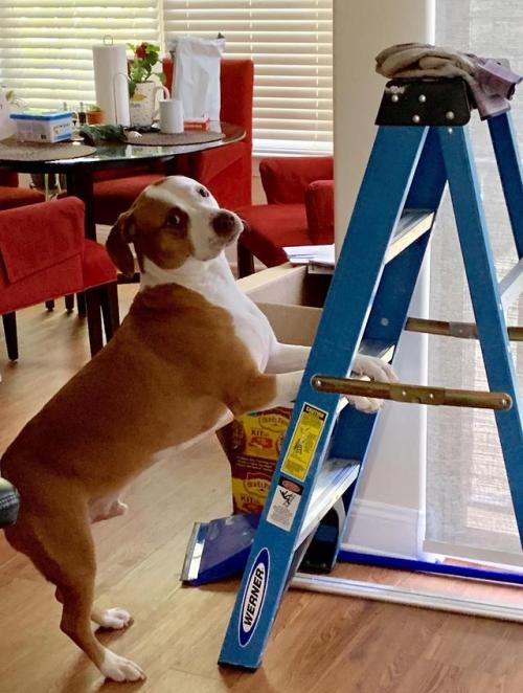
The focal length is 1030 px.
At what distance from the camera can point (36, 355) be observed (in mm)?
4148

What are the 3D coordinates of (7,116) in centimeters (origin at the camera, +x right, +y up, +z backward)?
(-105, 95, -427)

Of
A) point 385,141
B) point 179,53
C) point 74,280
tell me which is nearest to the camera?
point 385,141

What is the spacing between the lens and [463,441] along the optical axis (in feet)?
7.83

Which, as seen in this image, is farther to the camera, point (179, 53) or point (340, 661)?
point (179, 53)

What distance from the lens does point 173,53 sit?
14.4 feet

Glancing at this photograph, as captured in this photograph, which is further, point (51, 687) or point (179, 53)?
point (179, 53)

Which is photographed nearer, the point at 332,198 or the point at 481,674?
the point at 481,674

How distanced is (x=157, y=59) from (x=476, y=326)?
2.97 meters

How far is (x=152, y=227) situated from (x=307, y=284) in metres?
1.11

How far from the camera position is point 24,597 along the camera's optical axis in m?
2.39

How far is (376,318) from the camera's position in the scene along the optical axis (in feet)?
7.06

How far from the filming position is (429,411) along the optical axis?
2396mm

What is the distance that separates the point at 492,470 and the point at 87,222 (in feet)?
7.17

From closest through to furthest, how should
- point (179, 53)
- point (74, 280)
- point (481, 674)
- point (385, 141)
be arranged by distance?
point (385, 141), point (481, 674), point (74, 280), point (179, 53)

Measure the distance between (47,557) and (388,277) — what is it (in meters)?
0.87

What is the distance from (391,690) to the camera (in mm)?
1993

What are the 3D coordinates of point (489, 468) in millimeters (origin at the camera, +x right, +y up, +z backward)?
(521, -279, -2371)

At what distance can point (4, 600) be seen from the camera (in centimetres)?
238

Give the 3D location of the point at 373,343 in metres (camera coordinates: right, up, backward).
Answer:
(0.23, 0.01, -2.14)

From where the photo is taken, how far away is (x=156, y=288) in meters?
1.95

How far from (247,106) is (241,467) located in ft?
8.37

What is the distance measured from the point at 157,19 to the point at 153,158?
2.03 meters
